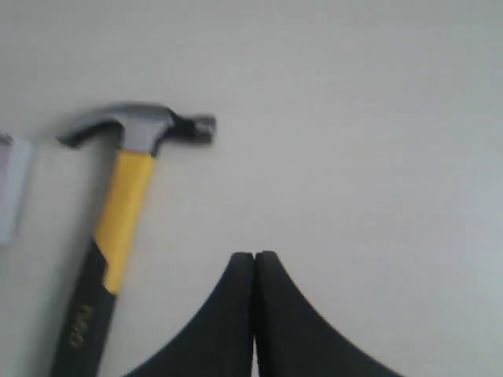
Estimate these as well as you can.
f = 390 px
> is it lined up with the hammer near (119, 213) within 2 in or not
no
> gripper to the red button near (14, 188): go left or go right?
left
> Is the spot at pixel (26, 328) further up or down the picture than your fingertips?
down
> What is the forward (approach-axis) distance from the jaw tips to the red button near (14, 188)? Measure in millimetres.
approx. 171 mm
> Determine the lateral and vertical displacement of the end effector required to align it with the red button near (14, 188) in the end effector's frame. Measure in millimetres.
176 mm to the left, 39 mm down
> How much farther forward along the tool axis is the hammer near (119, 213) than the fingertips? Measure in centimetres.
approx. 14.4 cm
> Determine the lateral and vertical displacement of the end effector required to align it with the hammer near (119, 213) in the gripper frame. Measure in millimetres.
91 mm to the left, 47 mm down
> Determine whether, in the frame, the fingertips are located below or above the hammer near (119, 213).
below
